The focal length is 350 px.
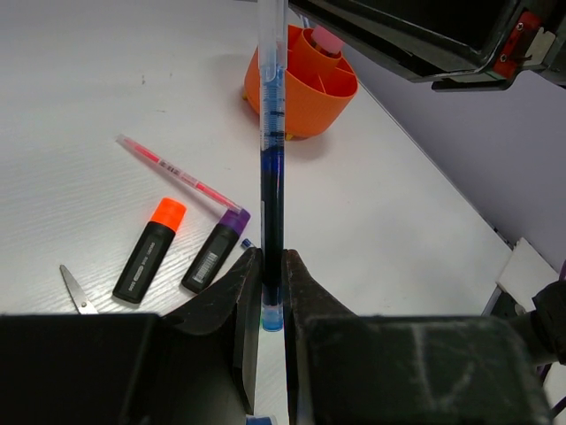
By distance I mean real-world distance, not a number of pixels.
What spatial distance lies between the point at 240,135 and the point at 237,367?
410 mm

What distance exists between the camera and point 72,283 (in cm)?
27.0

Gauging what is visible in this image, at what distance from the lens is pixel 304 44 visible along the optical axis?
0.43m

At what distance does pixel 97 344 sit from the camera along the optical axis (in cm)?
3.2

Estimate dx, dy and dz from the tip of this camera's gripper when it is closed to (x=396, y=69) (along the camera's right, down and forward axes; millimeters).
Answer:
(56, -83, 5)

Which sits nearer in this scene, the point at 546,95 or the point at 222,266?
the point at 222,266

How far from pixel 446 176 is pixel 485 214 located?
4.88 inches

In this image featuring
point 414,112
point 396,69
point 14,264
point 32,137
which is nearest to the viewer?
point 396,69

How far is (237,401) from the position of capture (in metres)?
0.08

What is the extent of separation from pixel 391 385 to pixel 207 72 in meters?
0.54

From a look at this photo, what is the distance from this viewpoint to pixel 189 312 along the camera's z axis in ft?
0.26

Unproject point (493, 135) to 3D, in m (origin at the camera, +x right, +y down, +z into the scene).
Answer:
(0.395, -0.155, 0.652)

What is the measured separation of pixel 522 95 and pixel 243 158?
0.52m

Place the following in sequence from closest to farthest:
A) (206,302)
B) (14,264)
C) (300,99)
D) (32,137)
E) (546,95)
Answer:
(206,302) → (14,264) → (32,137) → (300,99) → (546,95)

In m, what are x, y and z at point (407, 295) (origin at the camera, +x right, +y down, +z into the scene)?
(0.156, 0.100, 0.443)

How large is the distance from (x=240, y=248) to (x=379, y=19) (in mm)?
281

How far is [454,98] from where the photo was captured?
0.68 metres

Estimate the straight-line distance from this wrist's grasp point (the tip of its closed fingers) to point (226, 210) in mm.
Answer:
229

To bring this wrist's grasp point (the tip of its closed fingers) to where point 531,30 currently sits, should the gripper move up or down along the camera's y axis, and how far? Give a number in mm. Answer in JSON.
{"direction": "up", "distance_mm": 77}

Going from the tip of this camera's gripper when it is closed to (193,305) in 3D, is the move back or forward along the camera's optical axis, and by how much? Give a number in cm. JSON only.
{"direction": "back", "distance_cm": 6.4}

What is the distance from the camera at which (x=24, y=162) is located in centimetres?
30.6

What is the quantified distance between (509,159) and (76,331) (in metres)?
0.77

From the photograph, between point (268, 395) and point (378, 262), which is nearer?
point (268, 395)

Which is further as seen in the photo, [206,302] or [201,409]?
[206,302]

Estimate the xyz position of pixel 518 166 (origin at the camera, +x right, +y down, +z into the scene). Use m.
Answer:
(0.436, -0.096, 0.641)

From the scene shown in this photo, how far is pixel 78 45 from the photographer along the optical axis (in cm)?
41.3

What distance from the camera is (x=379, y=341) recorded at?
0.106 ft
